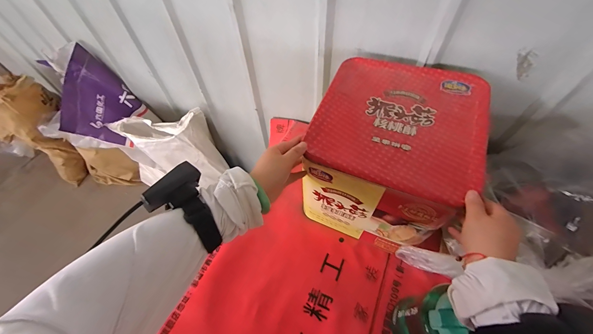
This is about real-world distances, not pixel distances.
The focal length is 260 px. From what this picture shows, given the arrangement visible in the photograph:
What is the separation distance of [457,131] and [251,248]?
0.478 meters

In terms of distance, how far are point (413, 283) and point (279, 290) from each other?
0.922ft

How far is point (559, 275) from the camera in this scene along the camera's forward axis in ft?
1.182

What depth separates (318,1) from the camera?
1.697ft

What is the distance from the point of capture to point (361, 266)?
0.568 m

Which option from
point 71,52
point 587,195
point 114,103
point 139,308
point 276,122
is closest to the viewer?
point 139,308

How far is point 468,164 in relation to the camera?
373 millimetres

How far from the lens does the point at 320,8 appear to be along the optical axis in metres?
0.525

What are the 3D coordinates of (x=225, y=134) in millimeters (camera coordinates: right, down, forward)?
(-339, -157, 1224)

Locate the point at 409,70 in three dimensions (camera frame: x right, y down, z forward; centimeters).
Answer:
(21.7, -18.5, 48.9)

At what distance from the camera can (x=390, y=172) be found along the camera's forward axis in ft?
1.234

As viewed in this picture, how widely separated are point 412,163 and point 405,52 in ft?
0.881

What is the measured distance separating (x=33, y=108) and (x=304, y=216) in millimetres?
1728

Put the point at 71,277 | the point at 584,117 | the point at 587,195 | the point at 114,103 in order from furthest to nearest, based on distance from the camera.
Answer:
the point at 114,103 → the point at 584,117 → the point at 587,195 → the point at 71,277

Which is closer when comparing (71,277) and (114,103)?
(71,277)

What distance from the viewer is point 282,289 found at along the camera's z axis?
21.53 inches

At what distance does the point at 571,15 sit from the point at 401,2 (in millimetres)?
249

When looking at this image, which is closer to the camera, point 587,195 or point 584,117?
point 587,195

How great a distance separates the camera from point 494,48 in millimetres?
463

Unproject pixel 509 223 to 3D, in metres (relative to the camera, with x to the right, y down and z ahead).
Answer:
(0.251, 0.066, 0.300)

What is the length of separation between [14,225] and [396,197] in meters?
2.538

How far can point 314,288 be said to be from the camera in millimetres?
546

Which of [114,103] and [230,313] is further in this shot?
[114,103]
